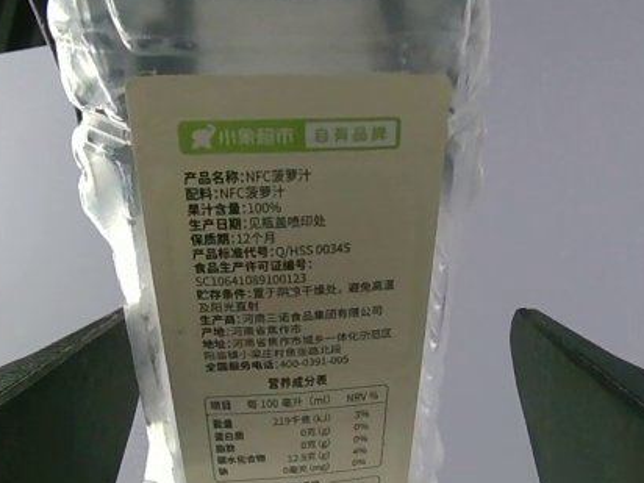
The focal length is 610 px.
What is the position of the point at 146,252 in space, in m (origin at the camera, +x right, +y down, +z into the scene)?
(-0.031, 0.002, 0.109)

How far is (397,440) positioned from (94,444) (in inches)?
2.48

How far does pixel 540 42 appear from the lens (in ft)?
2.409

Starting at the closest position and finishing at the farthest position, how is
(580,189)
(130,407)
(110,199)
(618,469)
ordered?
(618,469) → (110,199) → (130,407) → (580,189)

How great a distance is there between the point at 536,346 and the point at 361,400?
1.55 inches

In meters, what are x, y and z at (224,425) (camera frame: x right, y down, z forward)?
(-0.020, 0.038, 0.128)

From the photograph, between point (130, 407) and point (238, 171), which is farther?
point (130, 407)

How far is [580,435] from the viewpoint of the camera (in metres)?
0.103

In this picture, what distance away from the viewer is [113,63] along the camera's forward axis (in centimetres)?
9.7

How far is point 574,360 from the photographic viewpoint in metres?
0.106

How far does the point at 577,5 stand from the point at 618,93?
5.29 inches

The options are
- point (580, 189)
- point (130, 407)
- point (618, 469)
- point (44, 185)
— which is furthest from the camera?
point (44, 185)

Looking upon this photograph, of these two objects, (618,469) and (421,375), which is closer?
(618,469)

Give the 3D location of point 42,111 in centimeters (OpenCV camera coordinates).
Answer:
(-40.9, -19.1, 92.2)

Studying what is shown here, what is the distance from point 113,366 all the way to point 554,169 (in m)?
0.633

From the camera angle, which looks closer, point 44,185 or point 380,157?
point 380,157

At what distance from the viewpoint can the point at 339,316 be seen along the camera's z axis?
11.7 cm

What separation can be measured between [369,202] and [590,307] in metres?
0.577

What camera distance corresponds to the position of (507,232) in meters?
0.669

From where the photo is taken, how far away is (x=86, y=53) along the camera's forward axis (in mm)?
98

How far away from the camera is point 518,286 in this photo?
64.4 centimetres

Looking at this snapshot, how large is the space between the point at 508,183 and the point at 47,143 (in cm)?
64.5

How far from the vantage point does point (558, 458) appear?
11.4cm
